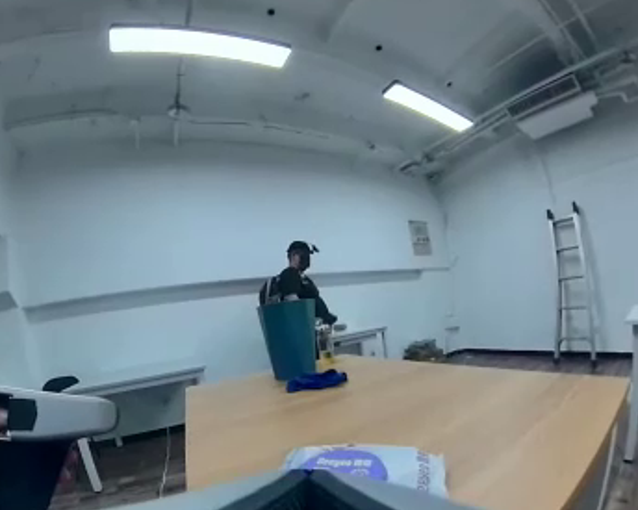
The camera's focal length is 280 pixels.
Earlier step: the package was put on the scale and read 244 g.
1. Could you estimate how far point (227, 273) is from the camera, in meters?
around 2.73 m
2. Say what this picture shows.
A person in dark clothes stands in a white-walled room, beyond a wooden table with a teal bin and a few other items on it.
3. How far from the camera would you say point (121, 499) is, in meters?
around 1.05 m
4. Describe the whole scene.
This is a plain room with white walls, two bright ceiling lights and a ladder leaning on the far wall. A light wooden table in front holds a teal bin, a crumpled blue item and a white and purple package. A person wearing dark clothes and a cap is standing behind the table, with white desks near the walls.
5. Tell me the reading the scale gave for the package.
The scale read 244 g.
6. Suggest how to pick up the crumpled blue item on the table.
Pinch a raised fold and lift.
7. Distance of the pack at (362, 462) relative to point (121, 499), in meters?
around 1.91 m
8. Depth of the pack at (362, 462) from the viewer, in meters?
around 0.26 m
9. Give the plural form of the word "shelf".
Shelves
